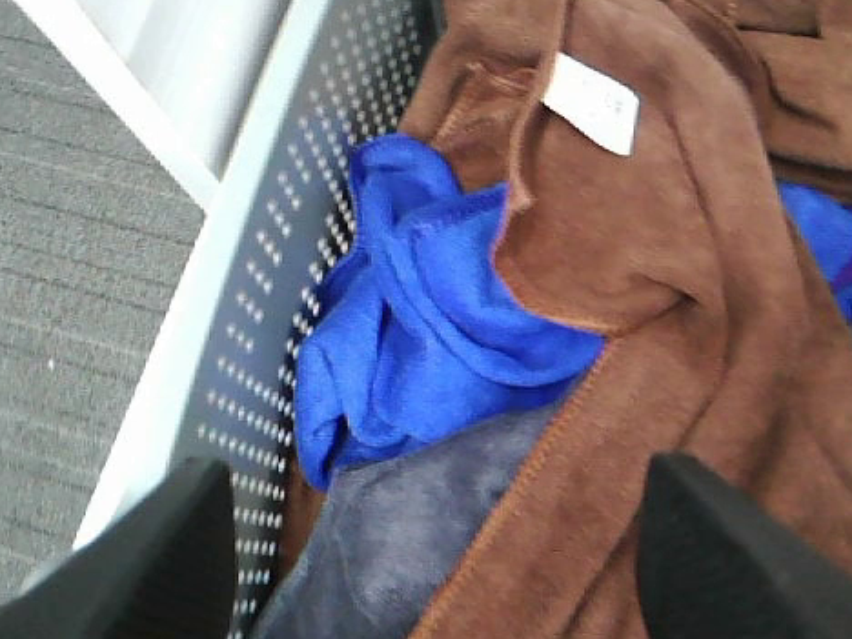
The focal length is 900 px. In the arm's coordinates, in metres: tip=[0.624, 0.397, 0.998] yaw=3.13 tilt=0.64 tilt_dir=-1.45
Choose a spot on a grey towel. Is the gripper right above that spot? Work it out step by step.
Grey towel: pixel (385, 572)
Spot straight below the gripper: (472, 530)
Gap right in the image ≈ -0.028 m
Gap up in the image ≈ -0.013 m
Image right, in the arm's axes = (cos(yaw), sin(yaw)) = (cos(3.13), sin(3.13)) = (-1.000, 0.012)
Image up, in the arm's axes = (-sin(yaw), cos(yaw)) = (-0.012, -1.000)
Move = gap right * image right + gap up * image up = -0.028 * (-1.000, 0.012) + (-0.013) * (-0.012, -1.000) = (0.028, 0.013) m
New position = tip + move = (0.624, 0.397) + (0.028, 0.013) = (0.652, 0.410) m
Distance to move = sqrt(0.028^2 + 0.013^2) = 0.031 m
Lined up (within 0.02 m)? 0.031 >= 0.02, so no
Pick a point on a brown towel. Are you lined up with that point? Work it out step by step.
Brown towel: pixel (674, 292)
Spot straight below the gripper: (472, 530)
Gap right in the image ≈ 0.064 m
Gap up in the image ≈ 0.074 m
Image right, in the arm's axes = (cos(yaw), sin(yaw)) = (cos(3.13), sin(3.13)) = (-1.000, 0.012)
Image up, in the arm's axes = (-sin(yaw), cos(yaw)) = (-0.012, -1.000)
Move = gap right * image right + gap up * image up = 0.064 * (-1.000, 0.012) + 0.074 * (-0.012, -1.000) = (-0.065, -0.073) m
New position = tip + move = (0.624, 0.397) + (-0.065, -0.073) = (0.559, 0.324) m
Distance to move = sqrt((-0.065)^2 + (-0.073)^2) = 0.098 m
Lined up (within 0.02 m)? 0.098 >= 0.02, so no
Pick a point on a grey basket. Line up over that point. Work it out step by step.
Grey basket: pixel (319, 162)
Spot straight below the gripper: (472, 530)
Gap right in the image ≈ -0.053 m
Gap up in the image ≈ 0.124 m
Image right, in the arm's axes = (cos(yaw), sin(yaw)) = (cos(3.13), sin(3.13)) = (-1.000, 0.012)
Image up, in the arm's axes = (-sin(yaw), cos(yaw)) = (-0.012, -1.000)
Move = gap right * image right + gap up * image up = -0.053 * (-1.000, 0.012) + 0.124 * (-0.012, -1.000) = (0.052, -0.125) m
New position = tip + move = (0.624, 0.397) + (0.052, -0.125) = (0.676, 0.272) m
Distance to move = sqrt(0.052^2 + (-0.125)^2) = 0.135 m
Lined up before the move (within 0.02 m)? 0.135 >= 0.02, so no
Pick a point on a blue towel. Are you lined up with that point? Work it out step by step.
Blue towel: pixel (421, 317)
Spot straight below the gripper: (472, 530)
Gap right in the image ≈ -0.019 m
Gap up in the image ≈ 0.074 m
Image right, in the arm's axes = (cos(yaw), sin(yaw)) = (cos(3.13), sin(3.13)) = (-1.000, 0.012)
Image up, in the arm's axes = (-sin(yaw), cos(yaw)) = (-0.012, -1.000)
Move = gap right * image right + gap up * image up = -0.019 * (-1.000, 0.012) + 0.074 * (-0.012, -1.000) = (0.018, -0.074) m
New position = tip + move = (0.624, 0.397) + (0.018, -0.074) = (0.642, 0.323) m
Distance to move = sqrt(0.018^2 + (-0.074)^2) = 0.076 m
Lined up (within 0.02 m)? 0.076 >= 0.02, so no
